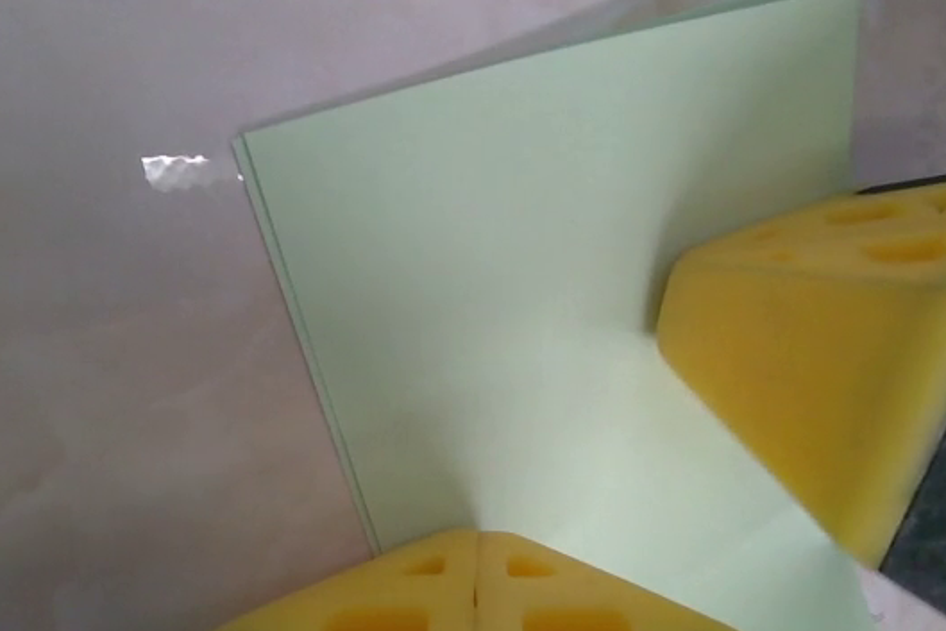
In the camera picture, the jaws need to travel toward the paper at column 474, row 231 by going up.
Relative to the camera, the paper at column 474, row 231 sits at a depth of seventy-five millimetres.
